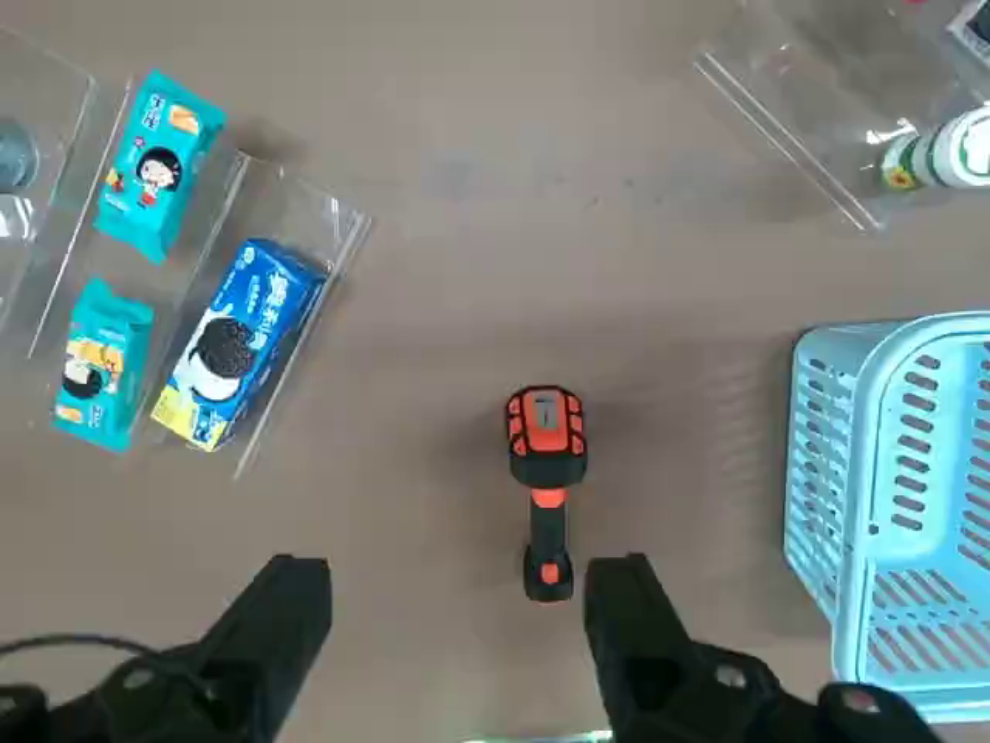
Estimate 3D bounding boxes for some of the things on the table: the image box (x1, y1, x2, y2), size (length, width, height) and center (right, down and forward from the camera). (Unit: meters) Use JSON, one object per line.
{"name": "red black barcode scanner", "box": [506, 385, 588, 602], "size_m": [0.196, 0.067, 0.092], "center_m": [0.045, 0.118, 0.561]}

